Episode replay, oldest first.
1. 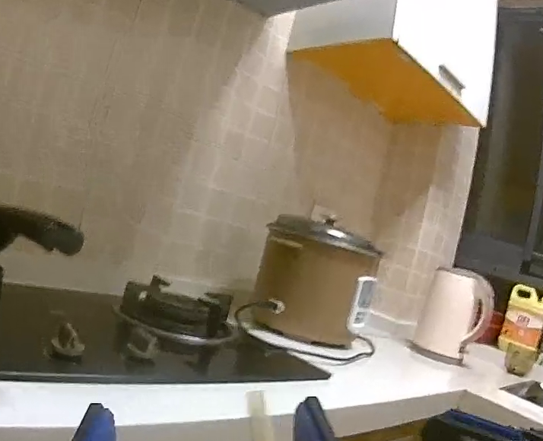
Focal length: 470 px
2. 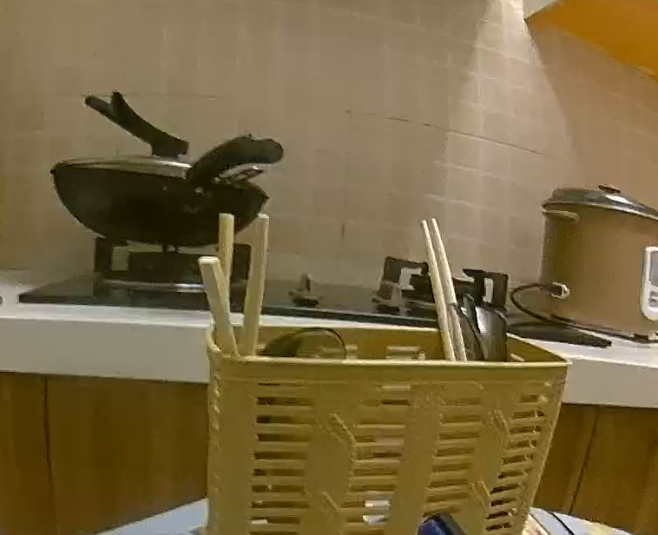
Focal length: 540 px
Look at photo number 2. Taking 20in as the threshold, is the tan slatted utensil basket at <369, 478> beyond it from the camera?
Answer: nope
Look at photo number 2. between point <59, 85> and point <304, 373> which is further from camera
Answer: point <59, 85>
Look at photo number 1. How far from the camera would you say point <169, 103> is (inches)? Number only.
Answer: 40
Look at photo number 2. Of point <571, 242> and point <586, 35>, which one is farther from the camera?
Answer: point <586, 35>
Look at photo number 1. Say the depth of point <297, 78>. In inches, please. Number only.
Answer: 50
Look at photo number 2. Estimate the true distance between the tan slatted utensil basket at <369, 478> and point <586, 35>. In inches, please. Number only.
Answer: 52
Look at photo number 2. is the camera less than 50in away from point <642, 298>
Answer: yep
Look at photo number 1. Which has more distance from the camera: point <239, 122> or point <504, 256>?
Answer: point <504, 256>
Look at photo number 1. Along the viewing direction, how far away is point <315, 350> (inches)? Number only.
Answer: 35
